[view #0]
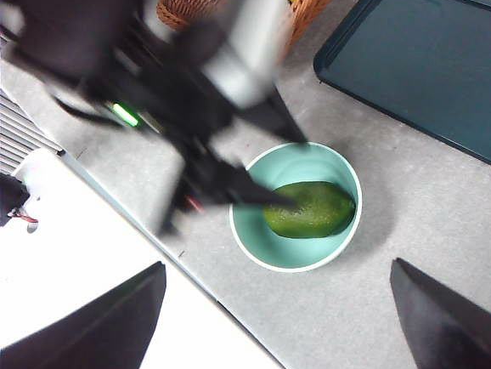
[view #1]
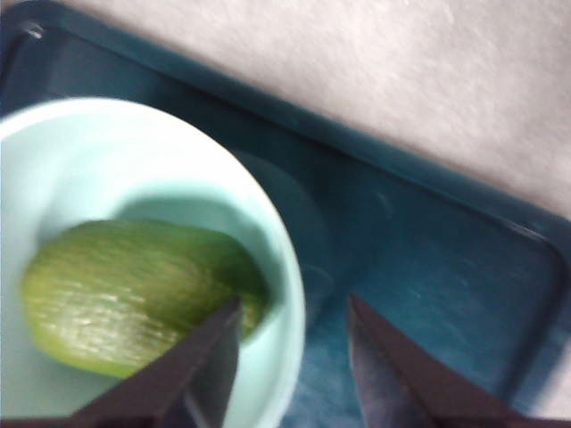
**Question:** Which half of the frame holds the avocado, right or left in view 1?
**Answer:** Left

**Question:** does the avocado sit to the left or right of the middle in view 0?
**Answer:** Right

